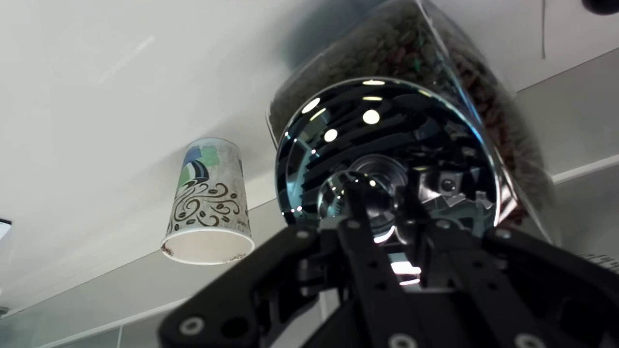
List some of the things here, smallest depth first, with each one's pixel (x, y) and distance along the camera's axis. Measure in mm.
clear jar: [412, 44], 206 mm
paper cup: [209, 224], 313 mm

